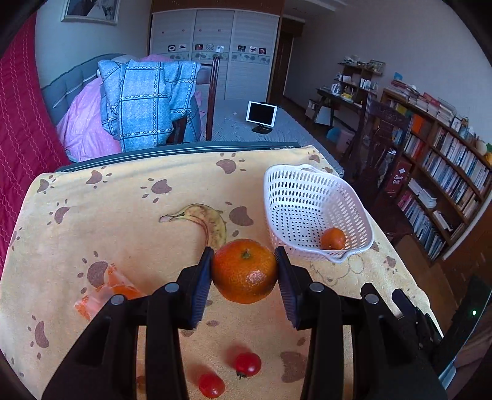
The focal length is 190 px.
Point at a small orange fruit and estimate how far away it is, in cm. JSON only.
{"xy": [243, 267], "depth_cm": 9.4}
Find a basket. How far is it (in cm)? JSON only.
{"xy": [306, 200], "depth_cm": 34.3}
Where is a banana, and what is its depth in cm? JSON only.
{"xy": [200, 214], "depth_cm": 27.9}
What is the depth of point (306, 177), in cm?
32.0
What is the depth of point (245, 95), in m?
3.255
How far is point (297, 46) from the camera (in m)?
3.388
